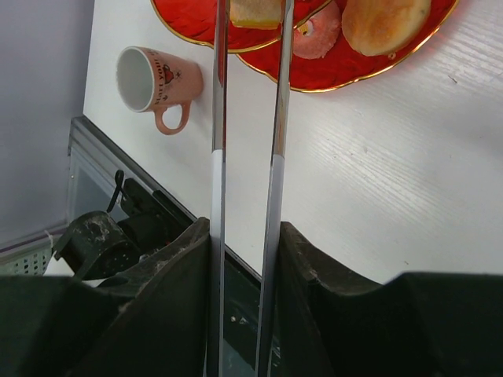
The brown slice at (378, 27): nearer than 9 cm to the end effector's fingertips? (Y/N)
N.
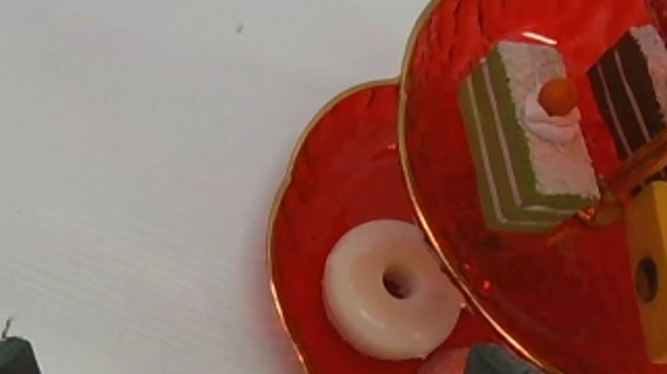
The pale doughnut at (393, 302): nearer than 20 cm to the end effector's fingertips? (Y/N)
N.
